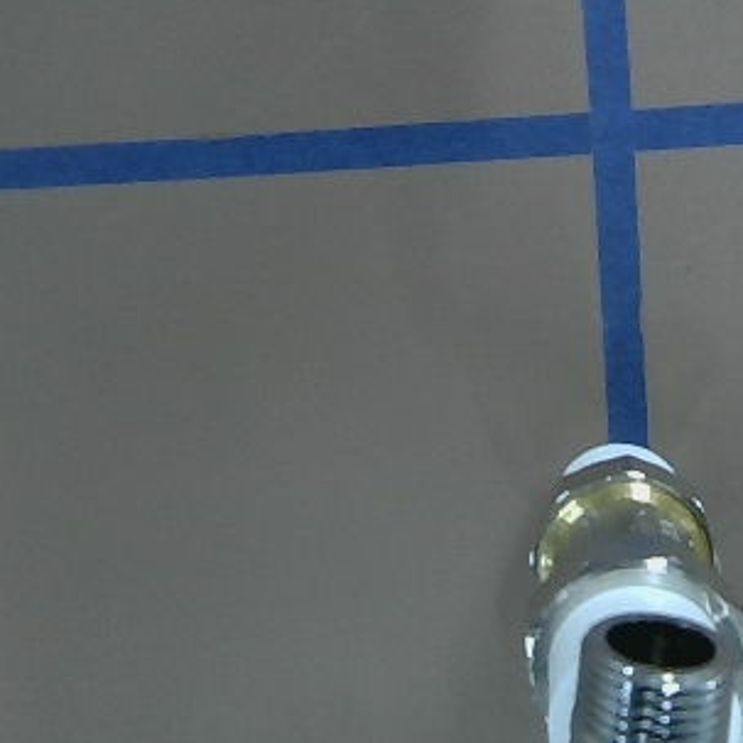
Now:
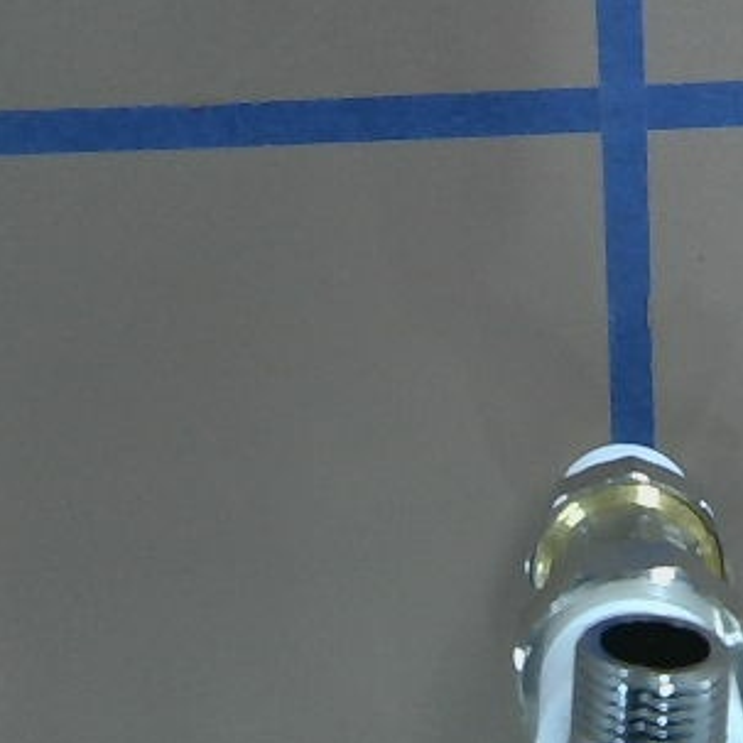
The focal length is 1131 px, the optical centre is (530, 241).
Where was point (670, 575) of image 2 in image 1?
[664, 563]
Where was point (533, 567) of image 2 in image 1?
[537, 561]
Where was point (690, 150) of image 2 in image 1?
[675, 169]
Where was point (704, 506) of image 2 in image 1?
[695, 502]
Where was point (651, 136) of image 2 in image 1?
[638, 156]
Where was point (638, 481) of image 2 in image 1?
[634, 479]
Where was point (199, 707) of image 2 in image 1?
[228, 699]
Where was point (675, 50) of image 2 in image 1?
[659, 77]
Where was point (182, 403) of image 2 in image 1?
[206, 415]
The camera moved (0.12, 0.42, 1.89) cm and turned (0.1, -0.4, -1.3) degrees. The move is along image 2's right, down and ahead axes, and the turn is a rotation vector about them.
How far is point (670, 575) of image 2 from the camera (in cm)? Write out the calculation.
In image 1: (664, 563)
Lens distortion: small
With the camera's turn undone = (664, 563) rotated by (-0.1, 0.4, 1.3) degrees = (665, 568)
Parallax in y = 568 − 575 = -7 px, too small to triangulate
Depth ≈ 20.1 cm
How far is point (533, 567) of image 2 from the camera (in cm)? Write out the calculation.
In image 1: (537, 561)
Lens distortion: small
With the camera's turn undone = (537, 561) rotated by (-0.1, 0.4, 1.3) degrees = (538, 563)
Parallax in x = 538 − 533 = 5 px, too small to triangulate
Depth ≈ 25.6 cm
